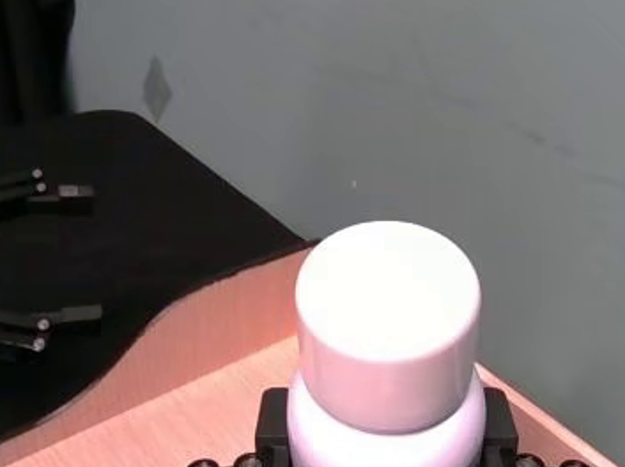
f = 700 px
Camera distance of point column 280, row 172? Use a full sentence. The camera is separated from point column 280, row 172 by 639 mm.
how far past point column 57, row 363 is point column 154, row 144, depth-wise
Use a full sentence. Measured from the camera, point column 154, row 144 sits behind point column 57, row 363 by 298 mm.
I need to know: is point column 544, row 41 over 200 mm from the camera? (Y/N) Y.
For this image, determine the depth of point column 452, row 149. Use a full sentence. The distance from the camera to point column 452, row 149 is 460 mm.
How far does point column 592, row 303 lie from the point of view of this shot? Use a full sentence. In this image, the depth of point column 592, row 303 is roughly 407 mm.
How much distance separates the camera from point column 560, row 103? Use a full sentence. The range from the camera to point column 560, row 103 is 384 mm.
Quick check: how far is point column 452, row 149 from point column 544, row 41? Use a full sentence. Taking depth into account, point column 452, row 149 and point column 544, row 41 are 102 mm apart.
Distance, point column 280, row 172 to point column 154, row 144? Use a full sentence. Point column 280, row 172 and point column 154, row 144 are 205 mm apart.
